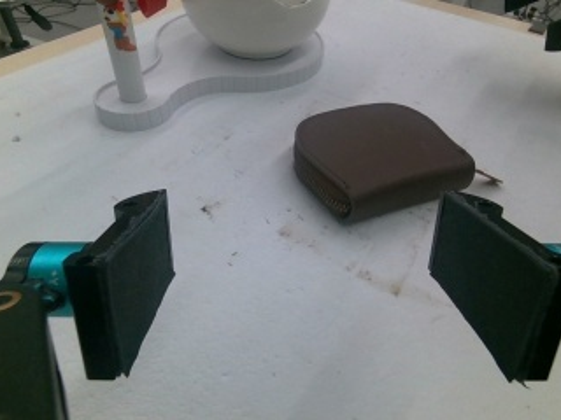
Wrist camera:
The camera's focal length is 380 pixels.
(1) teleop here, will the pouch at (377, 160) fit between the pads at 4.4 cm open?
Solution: No.
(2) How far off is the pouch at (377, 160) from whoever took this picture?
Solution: 23.6 cm.
